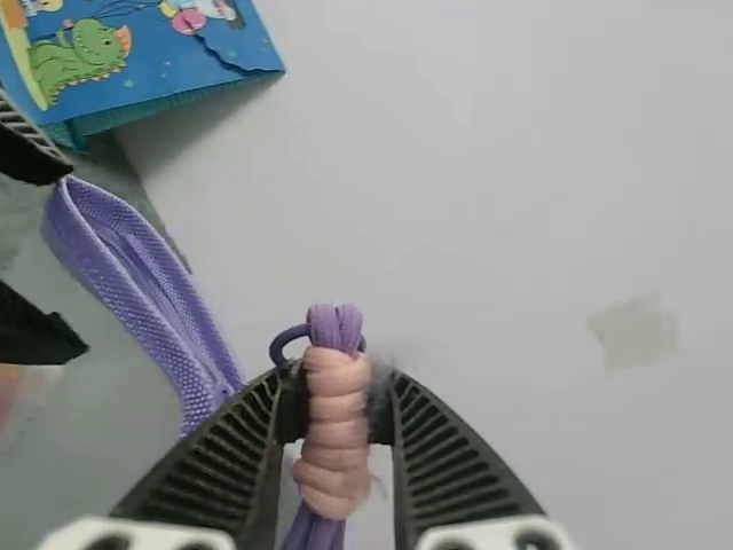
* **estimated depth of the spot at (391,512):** 522 mm
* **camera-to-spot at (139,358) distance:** 447 mm
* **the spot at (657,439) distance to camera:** 459 mm
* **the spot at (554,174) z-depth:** 491 mm
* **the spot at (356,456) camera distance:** 110 mm
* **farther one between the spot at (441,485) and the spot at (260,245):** The spot at (260,245)
